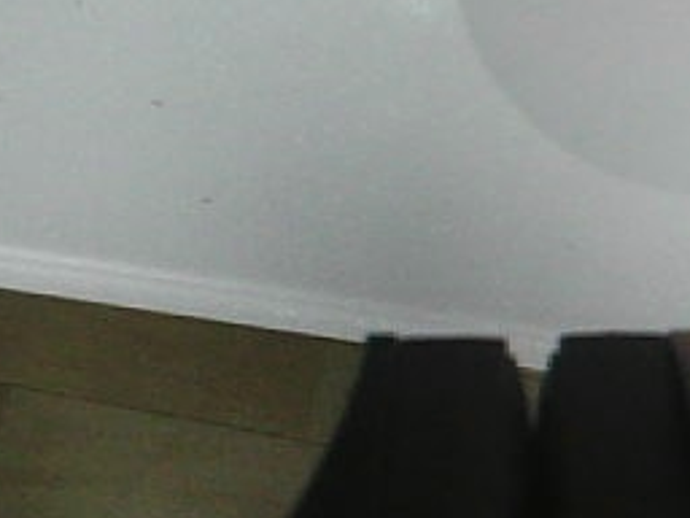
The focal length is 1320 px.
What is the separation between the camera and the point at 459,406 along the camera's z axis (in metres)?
0.097

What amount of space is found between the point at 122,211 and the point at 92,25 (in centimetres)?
5.2

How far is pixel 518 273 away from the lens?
0.323 metres

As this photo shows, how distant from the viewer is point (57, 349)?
1206 millimetres

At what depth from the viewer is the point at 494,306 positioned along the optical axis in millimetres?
323

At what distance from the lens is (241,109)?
344 mm

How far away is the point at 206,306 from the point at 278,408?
82.5 centimetres

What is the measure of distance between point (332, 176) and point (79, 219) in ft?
0.210

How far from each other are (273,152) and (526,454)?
0.816ft

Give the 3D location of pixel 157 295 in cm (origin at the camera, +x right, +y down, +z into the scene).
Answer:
(-4.5, 0.8, 33.9)

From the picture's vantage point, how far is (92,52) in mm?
353

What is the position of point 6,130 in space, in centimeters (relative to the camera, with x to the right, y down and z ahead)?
(-8.6, -3.3, 35.3)

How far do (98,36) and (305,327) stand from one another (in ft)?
0.313

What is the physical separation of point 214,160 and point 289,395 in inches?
32.40

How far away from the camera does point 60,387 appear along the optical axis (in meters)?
1.200

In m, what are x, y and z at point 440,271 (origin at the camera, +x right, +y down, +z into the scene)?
(0.023, 0.003, 0.327)

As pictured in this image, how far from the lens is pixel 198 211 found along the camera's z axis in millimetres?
341

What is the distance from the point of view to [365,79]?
1.116 ft
